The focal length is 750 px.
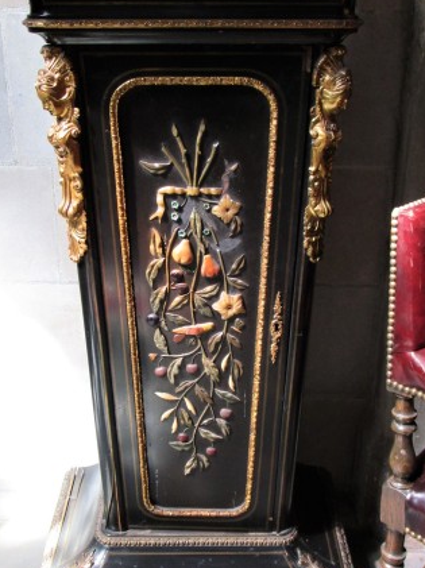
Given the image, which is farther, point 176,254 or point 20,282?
point 20,282

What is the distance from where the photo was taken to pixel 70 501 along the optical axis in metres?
1.77

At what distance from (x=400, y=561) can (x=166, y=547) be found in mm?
472

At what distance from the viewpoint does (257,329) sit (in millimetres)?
1360

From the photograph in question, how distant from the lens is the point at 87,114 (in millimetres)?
1200

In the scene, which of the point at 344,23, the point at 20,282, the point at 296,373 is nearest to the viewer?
the point at 344,23

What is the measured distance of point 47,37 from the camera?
44.9 inches

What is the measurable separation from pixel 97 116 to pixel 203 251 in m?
0.29

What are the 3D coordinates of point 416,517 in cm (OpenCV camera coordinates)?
(35, 40, 130)

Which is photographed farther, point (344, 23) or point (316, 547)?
point (316, 547)

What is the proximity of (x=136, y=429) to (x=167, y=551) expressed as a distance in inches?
11.5

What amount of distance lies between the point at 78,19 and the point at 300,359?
705 mm

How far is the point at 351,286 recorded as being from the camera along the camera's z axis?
178 centimetres

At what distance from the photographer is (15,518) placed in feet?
6.43

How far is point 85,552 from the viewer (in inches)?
61.6

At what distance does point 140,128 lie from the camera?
121cm

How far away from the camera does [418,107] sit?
1.53m

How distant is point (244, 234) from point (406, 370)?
0.35m

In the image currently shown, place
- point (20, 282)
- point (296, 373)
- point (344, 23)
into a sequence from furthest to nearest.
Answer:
point (20, 282) → point (296, 373) → point (344, 23)

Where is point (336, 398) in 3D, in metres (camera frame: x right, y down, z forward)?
(0.31, 0.29, 1.89)

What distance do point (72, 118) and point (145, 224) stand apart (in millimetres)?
217

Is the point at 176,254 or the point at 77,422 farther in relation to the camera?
the point at 77,422

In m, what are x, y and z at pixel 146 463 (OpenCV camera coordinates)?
(-0.13, 0.35, 1.49)
